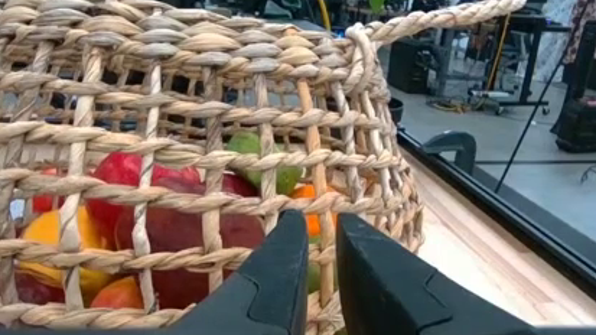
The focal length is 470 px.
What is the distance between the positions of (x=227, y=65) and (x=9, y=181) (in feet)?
0.314

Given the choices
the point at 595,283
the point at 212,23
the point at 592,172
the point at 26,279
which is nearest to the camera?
the point at 26,279

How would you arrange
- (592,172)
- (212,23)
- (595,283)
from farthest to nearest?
(592,172) → (595,283) → (212,23)

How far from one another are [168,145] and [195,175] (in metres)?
0.017

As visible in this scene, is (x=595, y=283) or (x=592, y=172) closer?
(x=595, y=283)

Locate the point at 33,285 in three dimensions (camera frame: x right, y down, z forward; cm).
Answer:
(-10.1, 4.5, 17.6)

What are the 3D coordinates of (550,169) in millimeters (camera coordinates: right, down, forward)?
(1869, 13, 3517)

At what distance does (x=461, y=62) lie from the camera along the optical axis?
573.7 cm

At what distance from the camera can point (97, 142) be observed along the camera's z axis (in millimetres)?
176

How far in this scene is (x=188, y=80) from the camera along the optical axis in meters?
0.203

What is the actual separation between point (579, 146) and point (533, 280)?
394.2 cm

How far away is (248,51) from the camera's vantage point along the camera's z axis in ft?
0.671

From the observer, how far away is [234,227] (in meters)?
0.189

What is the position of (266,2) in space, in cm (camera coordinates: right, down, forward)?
(-10.4, -53.7, 149.4)

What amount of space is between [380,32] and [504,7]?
0.103 meters

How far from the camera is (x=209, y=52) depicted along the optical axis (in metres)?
0.197

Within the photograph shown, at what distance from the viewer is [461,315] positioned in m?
0.062

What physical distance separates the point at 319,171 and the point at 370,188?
0.041 meters

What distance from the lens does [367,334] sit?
8.6cm

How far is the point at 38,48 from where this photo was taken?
18.7 cm

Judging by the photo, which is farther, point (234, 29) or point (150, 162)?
point (234, 29)

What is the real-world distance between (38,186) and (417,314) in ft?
0.508
